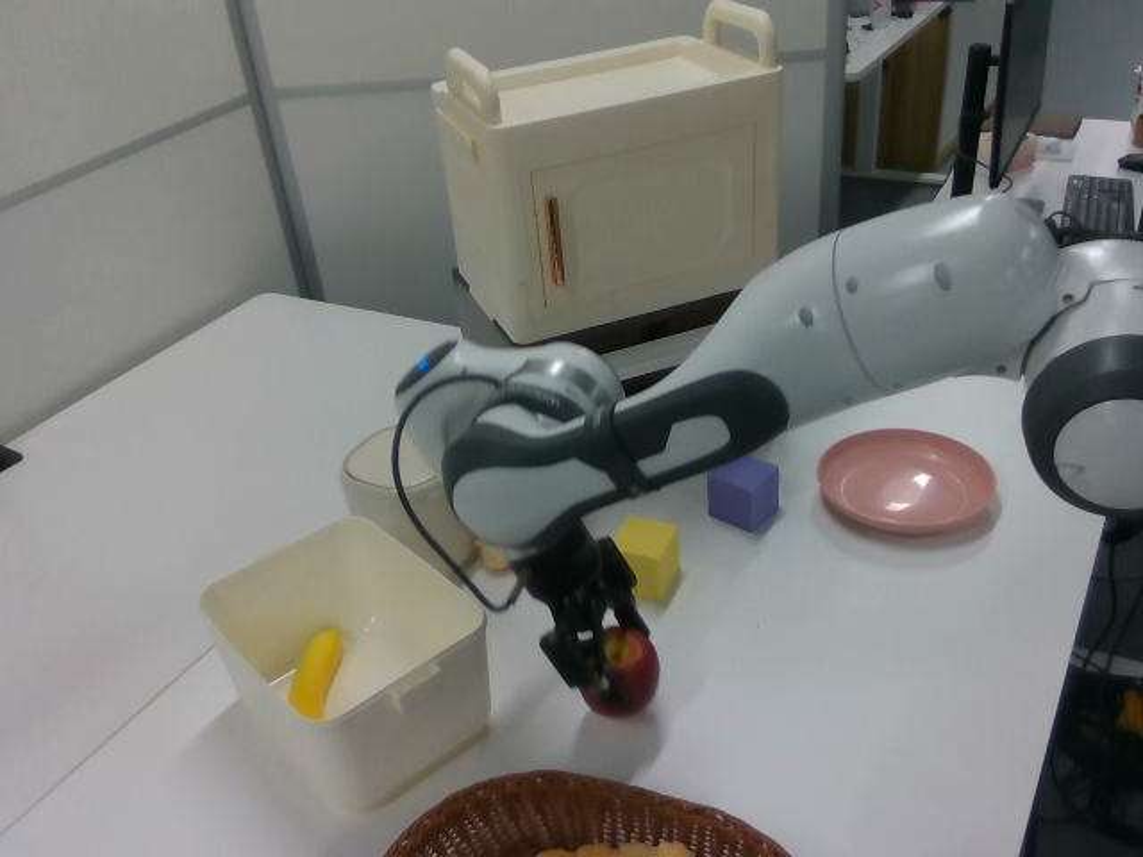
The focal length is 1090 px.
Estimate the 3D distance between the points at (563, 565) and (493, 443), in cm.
20.3
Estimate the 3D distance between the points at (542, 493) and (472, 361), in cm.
15.0
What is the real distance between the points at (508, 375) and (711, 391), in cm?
20.5
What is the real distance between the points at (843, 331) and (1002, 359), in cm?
9.8
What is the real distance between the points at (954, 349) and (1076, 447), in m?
0.092
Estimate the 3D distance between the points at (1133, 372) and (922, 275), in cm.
12.3
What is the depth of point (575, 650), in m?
0.909
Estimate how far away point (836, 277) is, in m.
0.649
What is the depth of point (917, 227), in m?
0.631
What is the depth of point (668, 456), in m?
0.693
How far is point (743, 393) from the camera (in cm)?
66.2
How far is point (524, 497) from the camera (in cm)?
73.1
